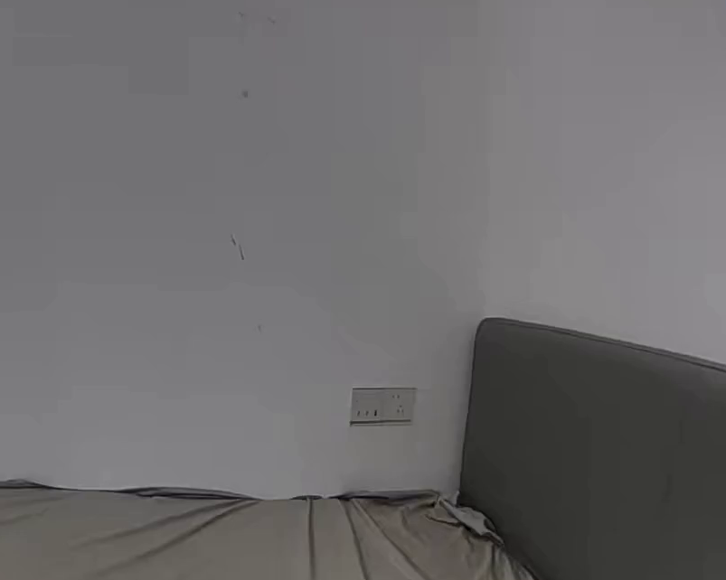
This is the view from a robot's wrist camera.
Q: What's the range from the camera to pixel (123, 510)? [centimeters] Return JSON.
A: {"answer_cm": 106.5}
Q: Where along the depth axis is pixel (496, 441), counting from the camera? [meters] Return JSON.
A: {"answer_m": 1.253}
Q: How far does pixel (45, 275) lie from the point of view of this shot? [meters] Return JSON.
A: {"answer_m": 1.109}
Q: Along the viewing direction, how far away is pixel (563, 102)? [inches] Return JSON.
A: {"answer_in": 45.7}
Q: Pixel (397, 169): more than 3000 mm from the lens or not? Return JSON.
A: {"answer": false}
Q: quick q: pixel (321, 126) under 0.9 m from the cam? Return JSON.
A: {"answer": false}
